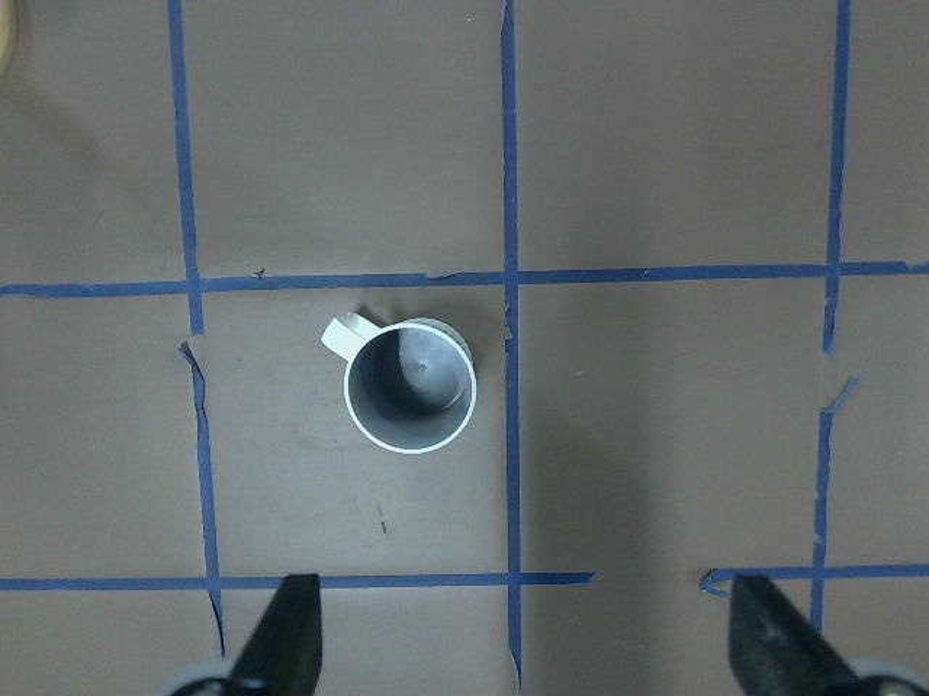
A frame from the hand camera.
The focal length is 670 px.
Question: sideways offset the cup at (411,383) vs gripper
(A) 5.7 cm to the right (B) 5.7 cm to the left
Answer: B

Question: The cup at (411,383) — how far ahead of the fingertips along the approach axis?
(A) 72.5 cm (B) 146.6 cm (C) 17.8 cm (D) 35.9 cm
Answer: D

